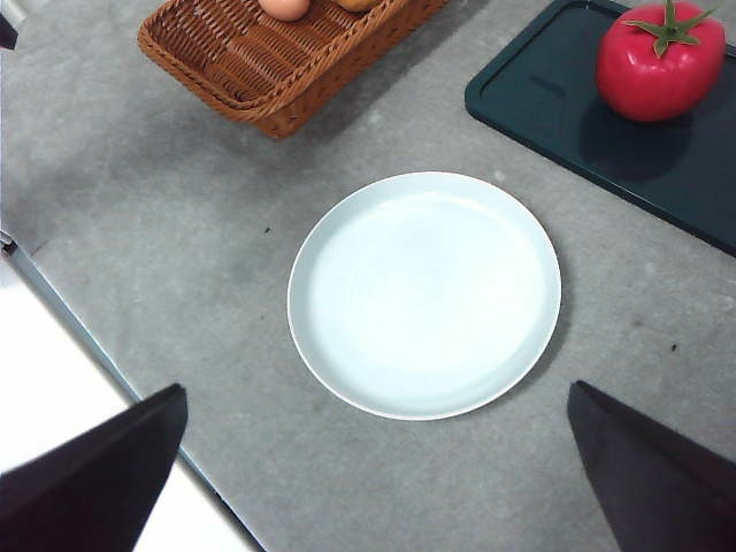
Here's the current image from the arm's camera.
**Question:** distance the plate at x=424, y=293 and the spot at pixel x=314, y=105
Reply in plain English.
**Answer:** I'd say 20.5 cm.

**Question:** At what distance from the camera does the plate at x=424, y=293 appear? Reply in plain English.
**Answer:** Approximately 36.4 cm.

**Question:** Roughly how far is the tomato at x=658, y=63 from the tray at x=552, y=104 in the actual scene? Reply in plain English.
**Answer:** approx 8.7 cm

